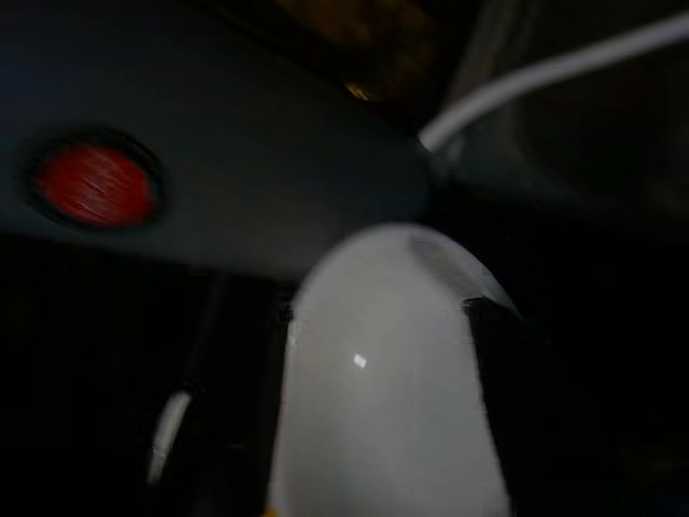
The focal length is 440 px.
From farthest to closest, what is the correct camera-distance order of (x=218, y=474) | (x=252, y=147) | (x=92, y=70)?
1. (x=252, y=147)
2. (x=92, y=70)
3. (x=218, y=474)

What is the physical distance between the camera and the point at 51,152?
0.15m

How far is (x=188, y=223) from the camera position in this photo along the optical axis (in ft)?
0.63

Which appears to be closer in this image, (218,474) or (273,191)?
(218,474)

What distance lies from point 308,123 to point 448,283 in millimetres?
106

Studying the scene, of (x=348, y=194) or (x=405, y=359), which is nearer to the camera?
(x=405, y=359)

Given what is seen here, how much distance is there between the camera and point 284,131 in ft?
0.68

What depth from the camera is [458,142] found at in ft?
0.89

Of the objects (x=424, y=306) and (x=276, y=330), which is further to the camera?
(x=424, y=306)

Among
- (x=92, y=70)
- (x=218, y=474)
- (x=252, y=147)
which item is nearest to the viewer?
(x=218, y=474)

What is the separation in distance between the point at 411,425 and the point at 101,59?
0.598 feet

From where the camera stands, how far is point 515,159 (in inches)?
9.99

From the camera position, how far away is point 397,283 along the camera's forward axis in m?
0.18

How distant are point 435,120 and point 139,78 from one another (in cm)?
17.9

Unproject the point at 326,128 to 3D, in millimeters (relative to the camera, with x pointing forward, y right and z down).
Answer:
(230, -11, -62)

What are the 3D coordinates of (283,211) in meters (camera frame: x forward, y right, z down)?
(0.215, -0.031, -0.018)

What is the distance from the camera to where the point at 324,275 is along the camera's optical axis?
6.96 inches

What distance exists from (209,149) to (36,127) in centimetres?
5.9

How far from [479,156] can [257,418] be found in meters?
0.22

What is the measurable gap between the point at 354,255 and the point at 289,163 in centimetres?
6.2

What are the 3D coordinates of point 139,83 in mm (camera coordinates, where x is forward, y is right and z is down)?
(164, -77, -61)

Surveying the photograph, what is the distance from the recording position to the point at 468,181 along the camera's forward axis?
0.26 metres

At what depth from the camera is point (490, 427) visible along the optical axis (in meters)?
0.09
